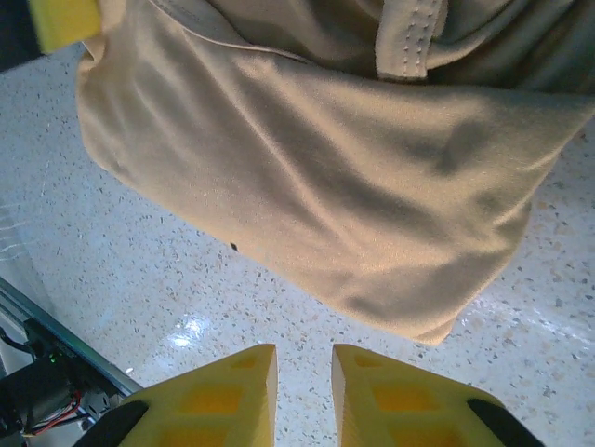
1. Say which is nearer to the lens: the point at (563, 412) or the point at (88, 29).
point at (563, 412)
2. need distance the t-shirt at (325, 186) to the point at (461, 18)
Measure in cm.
6.5
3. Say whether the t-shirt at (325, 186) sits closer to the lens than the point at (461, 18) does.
no
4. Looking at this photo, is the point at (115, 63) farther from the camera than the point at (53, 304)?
no
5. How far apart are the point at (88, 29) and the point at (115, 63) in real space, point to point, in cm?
1.7
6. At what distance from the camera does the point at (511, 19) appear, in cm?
10.1
